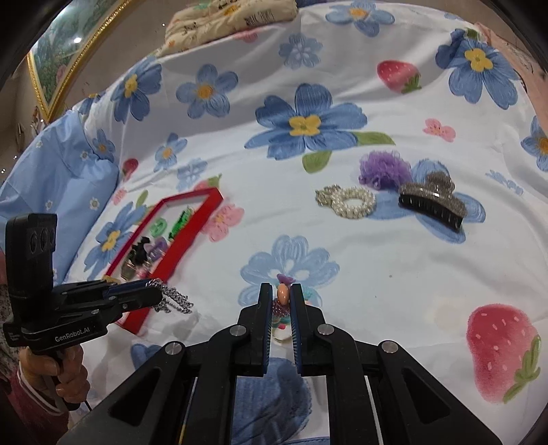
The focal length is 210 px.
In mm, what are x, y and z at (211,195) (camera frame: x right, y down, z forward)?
(-119, -71, 360)

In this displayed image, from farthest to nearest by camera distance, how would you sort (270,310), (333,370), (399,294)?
(399,294) > (270,310) > (333,370)

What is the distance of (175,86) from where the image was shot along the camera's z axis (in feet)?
1.45

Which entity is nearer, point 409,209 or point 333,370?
point 333,370

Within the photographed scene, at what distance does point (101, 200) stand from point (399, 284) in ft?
3.05

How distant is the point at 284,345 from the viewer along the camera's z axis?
0.17 meters

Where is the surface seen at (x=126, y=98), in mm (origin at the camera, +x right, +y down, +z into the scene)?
(-506, -457, 455)

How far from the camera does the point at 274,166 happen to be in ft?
1.24

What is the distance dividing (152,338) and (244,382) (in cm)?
15.9

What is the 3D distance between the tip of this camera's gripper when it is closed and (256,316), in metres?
0.04

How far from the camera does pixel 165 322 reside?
22.8 centimetres

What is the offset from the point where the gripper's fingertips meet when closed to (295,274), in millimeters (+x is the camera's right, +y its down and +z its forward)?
(17, 6, 96)

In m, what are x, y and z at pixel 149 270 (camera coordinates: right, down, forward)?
(-0.227, 0.063, 0.319)

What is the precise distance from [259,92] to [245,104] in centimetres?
4.9

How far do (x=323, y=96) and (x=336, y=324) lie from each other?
19.74 inches

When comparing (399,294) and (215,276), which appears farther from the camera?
(215,276)

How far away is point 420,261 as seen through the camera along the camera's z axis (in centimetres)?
17.8

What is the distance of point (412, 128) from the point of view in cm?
33.7

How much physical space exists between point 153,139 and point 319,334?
750mm

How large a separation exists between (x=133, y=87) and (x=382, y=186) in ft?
2.48

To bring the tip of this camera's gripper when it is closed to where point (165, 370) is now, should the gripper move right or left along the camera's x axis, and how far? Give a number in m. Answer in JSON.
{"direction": "left", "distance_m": 0.039}

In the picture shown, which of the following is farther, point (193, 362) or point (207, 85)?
point (207, 85)

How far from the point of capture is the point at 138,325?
0.752 feet

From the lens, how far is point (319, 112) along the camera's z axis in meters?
0.44

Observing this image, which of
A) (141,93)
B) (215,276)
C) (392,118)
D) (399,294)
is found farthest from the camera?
(141,93)

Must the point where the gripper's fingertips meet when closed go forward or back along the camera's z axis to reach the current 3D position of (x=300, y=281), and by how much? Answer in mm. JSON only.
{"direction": "forward", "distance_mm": 88}

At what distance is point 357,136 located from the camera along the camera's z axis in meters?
0.37
